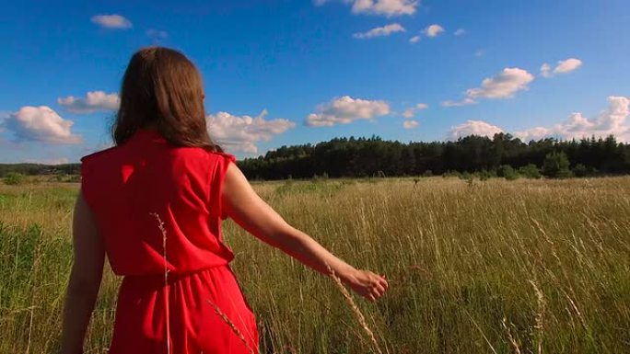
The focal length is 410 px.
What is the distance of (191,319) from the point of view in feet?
4.31

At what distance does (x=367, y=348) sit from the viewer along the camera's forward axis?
2.55 metres

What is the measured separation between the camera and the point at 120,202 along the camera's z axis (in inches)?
50.4

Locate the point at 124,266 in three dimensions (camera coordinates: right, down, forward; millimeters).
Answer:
(-611, 287, 1328)

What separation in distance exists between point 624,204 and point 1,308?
6.33 m

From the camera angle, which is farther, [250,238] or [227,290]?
[250,238]

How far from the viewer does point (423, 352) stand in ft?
8.31

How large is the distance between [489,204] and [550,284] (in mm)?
3397

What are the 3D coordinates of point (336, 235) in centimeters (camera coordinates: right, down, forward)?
(27, 74, 519)

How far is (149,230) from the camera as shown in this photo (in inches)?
51.3

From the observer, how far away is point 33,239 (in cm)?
400

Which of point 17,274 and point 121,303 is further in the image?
point 17,274

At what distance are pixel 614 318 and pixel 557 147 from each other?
2862 inches

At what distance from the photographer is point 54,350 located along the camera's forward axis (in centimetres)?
286

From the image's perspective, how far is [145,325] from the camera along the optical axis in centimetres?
129

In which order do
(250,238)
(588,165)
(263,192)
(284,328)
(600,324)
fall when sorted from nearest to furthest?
(600,324) < (284,328) < (250,238) < (263,192) < (588,165)

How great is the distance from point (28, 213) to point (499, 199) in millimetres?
7312

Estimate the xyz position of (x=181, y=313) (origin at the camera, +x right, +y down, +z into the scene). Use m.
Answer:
(-0.42, 0.43, 1.31)

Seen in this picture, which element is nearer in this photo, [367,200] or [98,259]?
[98,259]

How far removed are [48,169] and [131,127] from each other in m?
5.19

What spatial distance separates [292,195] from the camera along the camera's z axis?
552 inches

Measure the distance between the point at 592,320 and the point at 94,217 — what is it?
253 cm

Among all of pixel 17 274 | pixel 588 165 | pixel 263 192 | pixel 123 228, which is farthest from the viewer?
pixel 588 165
